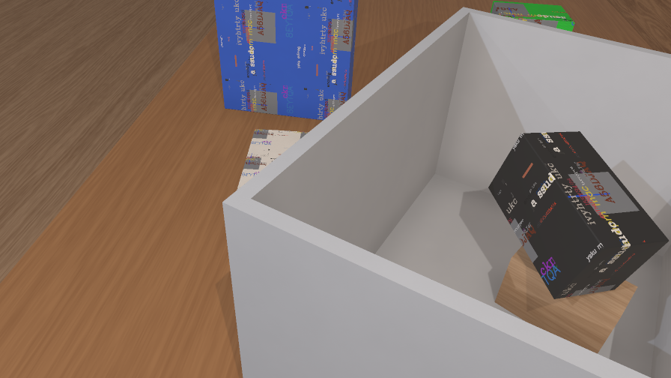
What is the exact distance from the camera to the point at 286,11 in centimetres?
68.3

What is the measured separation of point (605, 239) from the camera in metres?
0.381

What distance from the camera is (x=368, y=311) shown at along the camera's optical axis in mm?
265

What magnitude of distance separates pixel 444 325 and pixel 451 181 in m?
0.447

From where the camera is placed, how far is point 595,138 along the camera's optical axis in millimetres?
546

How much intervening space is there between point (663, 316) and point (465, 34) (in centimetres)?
34.7

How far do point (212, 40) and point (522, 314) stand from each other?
774 mm

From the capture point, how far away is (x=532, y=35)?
52.4 centimetres

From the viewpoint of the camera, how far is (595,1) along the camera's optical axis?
131.0cm

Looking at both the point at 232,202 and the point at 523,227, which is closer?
the point at 232,202

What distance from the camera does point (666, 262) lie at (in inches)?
21.78

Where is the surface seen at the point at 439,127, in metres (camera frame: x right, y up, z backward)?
(0.126, 0.075, -0.611)

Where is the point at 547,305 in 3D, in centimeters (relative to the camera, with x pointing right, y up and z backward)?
(19.6, -10.8, -46.9)

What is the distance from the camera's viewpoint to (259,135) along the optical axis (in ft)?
2.335

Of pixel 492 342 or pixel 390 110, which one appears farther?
pixel 390 110

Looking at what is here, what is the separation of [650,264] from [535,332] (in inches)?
17.05

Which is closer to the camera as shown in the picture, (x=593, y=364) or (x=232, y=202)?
(x=593, y=364)
